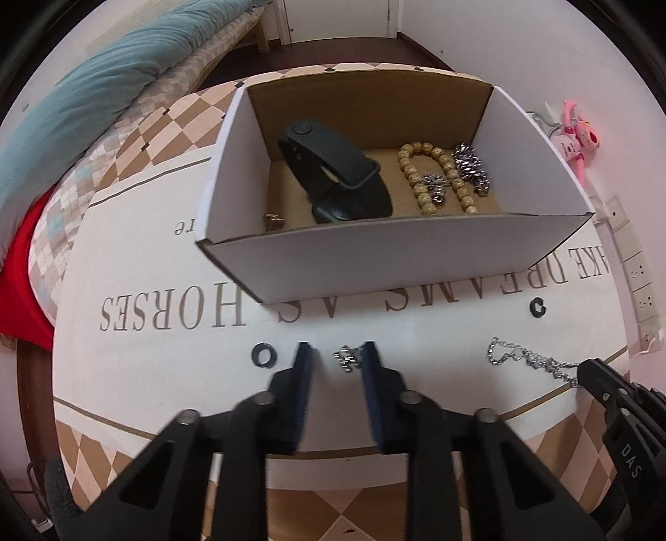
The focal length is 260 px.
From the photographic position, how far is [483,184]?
15.6cm

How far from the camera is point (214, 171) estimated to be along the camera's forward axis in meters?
0.087

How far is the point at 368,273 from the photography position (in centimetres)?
11.5

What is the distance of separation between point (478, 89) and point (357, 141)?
0.104 meters

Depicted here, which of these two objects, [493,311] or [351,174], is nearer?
[351,174]

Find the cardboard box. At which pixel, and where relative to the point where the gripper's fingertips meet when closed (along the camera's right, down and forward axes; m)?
(374,266), offset (0.017, -0.042, -0.022)

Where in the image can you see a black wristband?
[333,175]

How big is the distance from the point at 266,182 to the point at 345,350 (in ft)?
0.400

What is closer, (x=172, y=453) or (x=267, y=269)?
(x=172, y=453)

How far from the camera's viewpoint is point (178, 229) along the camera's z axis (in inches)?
6.55

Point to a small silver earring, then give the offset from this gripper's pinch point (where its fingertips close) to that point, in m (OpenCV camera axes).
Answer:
(346,358), offset (0.006, 0.005, -0.001)

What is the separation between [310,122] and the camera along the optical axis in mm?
116

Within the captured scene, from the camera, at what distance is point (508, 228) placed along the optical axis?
0.275 feet

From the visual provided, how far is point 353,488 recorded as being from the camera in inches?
4.06

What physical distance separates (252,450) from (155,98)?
1.878ft

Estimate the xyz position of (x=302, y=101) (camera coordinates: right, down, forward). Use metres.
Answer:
(-0.021, -0.118, 0.134)

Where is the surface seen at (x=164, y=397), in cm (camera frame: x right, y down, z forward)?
(-10.8, 7.3, 12.3)

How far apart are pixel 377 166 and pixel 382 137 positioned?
7.6cm

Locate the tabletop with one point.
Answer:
[175,387]

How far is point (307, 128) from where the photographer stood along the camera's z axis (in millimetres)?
115

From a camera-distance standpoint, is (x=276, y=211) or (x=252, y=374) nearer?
(x=252, y=374)

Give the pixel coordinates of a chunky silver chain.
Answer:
[472, 166]

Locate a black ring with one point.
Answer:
(262, 354)
